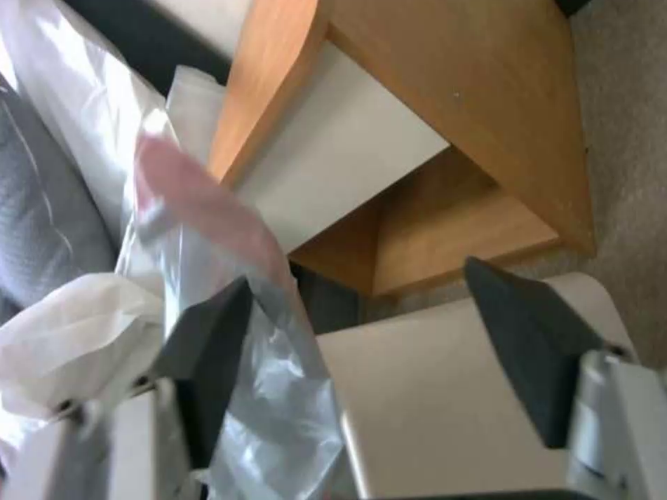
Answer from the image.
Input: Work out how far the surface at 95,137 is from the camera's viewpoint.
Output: roughly 62.5cm
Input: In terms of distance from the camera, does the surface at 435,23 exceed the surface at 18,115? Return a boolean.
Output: false
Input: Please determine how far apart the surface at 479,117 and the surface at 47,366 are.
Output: roughly 50.4cm
